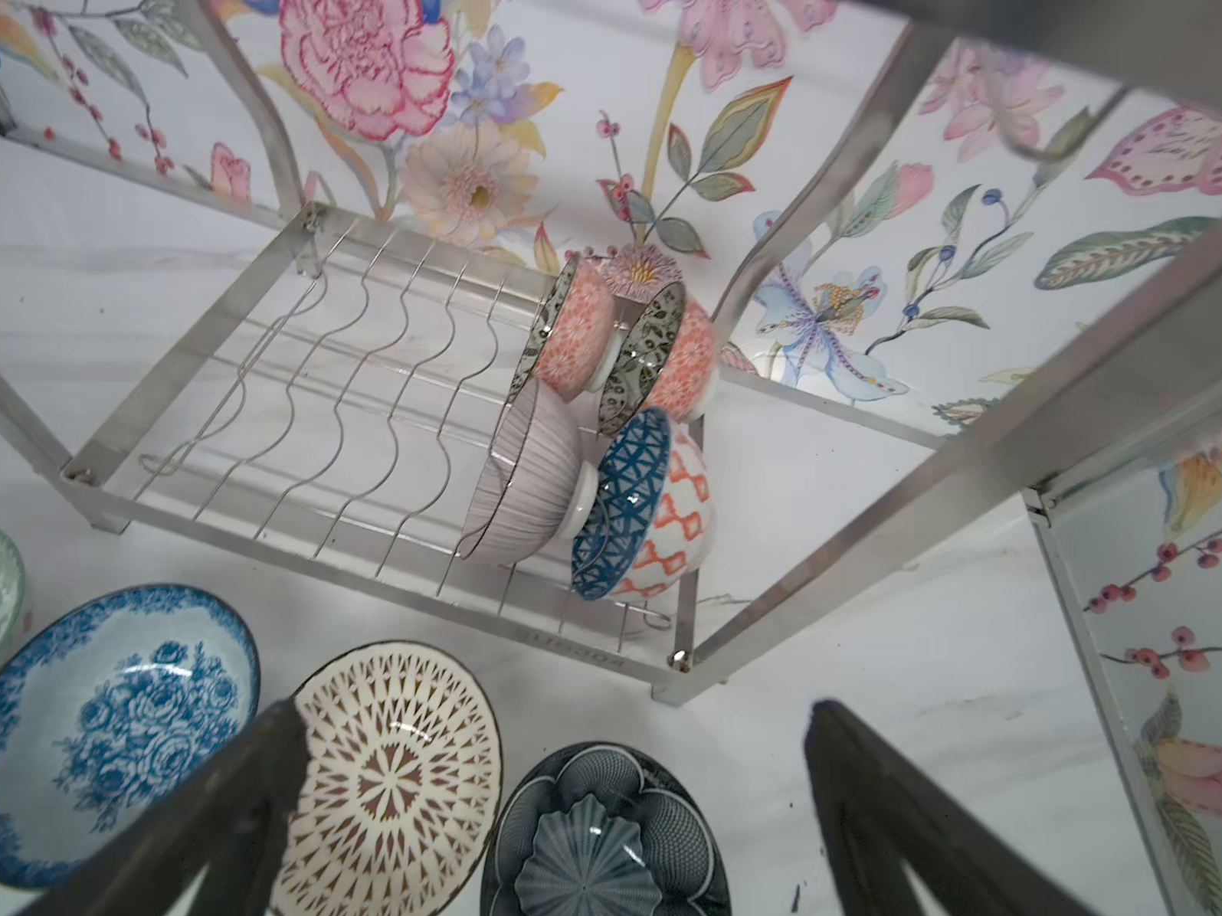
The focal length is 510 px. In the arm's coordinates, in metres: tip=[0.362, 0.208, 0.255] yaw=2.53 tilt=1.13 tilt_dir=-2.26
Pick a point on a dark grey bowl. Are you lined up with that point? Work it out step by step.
Dark grey bowl: at (600, 843)
Spot straight below the gripper: (484, 808)
Gap right in the image ≈ 0.064 m
Gap up in the image ≈ -0.013 m
Image right, in the arm's axes = (cos(yaw), sin(yaw)) = (cos(2.53), sin(2.53)) = (-0.819, 0.574)
Image up, in the arm's axes = (-sin(yaw), cos(yaw)) = (-0.574, -0.819)
Move = gap right × image right + gap up × image up = 0.064 × (-0.819, 0.574) + (-0.013) × (-0.574, -0.819) = (-0.045, 0.047) m
New position = tip + move = (0.362, 0.208) + (-0.045, 0.047) = (0.317, 0.255) m
Distance to move = √((-0.045)² + 0.047²) = 0.065 m
Lined up (within 0.02 m)? 0.065 ≥ 0.02, so no
